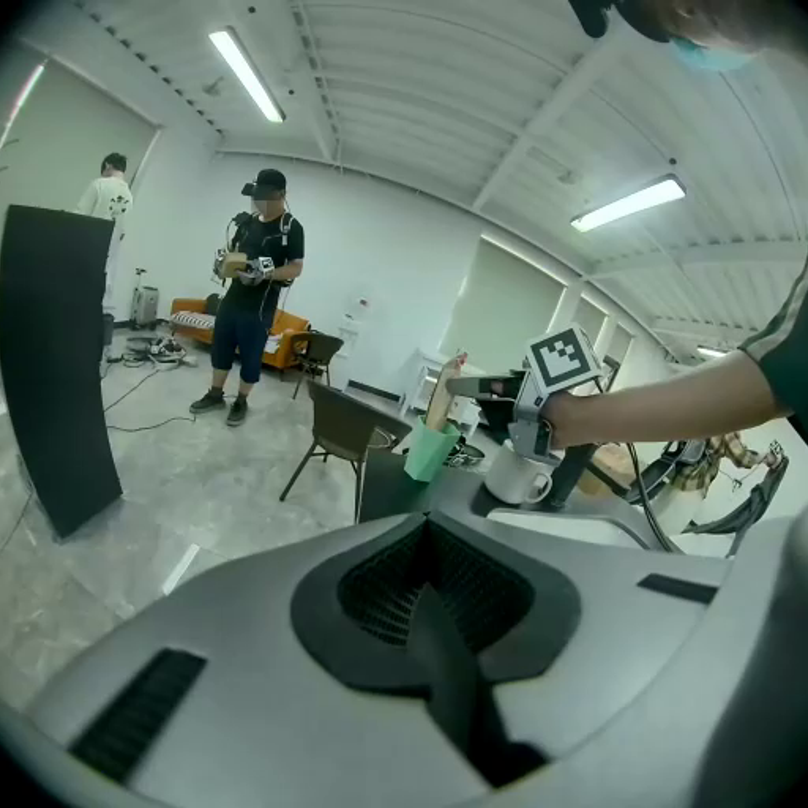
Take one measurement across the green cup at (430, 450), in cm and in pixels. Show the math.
Real span ≈ 6.0 cm
Endpoints: (412, 441), (446, 458)
Apparent span = √((446 - 412)² + (458 - 441)²) = 38 px
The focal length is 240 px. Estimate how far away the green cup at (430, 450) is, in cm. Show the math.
Distance from the camera = focal length · real span / apparent span = 240 · 6.0 / 38 = 37.9 cm
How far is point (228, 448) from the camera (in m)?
1.21
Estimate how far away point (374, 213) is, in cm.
255.2
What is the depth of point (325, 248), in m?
2.59
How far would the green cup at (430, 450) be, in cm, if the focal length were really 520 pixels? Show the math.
Distance from the camera = focal length · real span / apparent span = 520 · 6.0 / 38 = 82.1 cm
